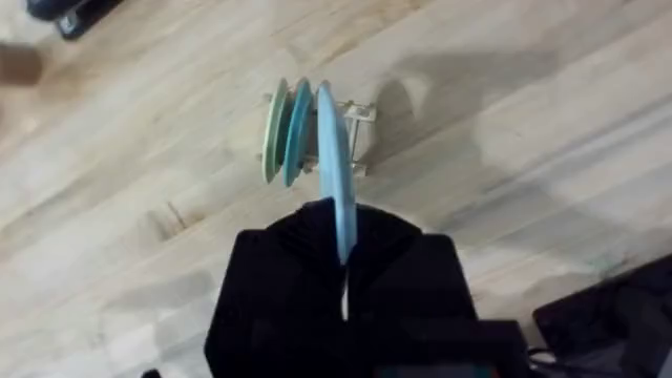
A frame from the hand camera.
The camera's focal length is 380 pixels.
[request] Estimate how far the spot at (x=612, y=50) lies from the spot at (x=634, y=111) in the physical scene. [centimeters]
[reply] 7.0 cm.
[request] Estimate how far the spot at (x=188, y=334) lies from the spot at (x=393, y=184) in the physical scene. [centimeters]
[reply] 36.4 cm.
[request] Estimate how far the spot at (x=188, y=53) lies from the spot at (x=593, y=117) in the physical scene. [centimeters]
[reply] 48.8 cm.
[request] Need depth of the spot at (x=188, y=334) from the camera. [centimeters]
[reply] 55.0 cm.
[request] Tell me the distance from the camera to the spot at (x=634, y=111). [centimeters]
[reply] 41.3 cm.
[request] Tell me the distance from the camera to the spot at (x=315, y=89). [centimeters]
[reply] 46.9 cm.
[request] Estimate depth: the spot at (x=188, y=53). [centimeters]
[reply] 49.2 cm.
[request] Can you tell how far the spot at (x=612, y=50) is from the camera? [centimeters]
[reply] 41.0 cm.
